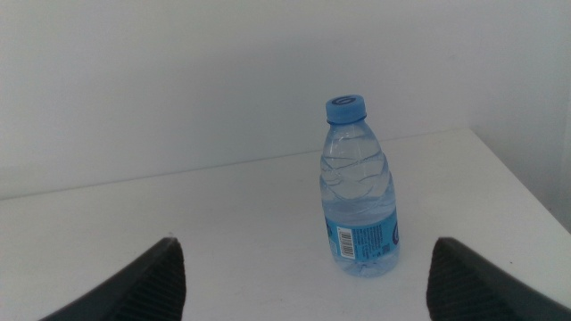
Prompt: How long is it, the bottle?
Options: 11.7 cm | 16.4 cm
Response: 16.4 cm

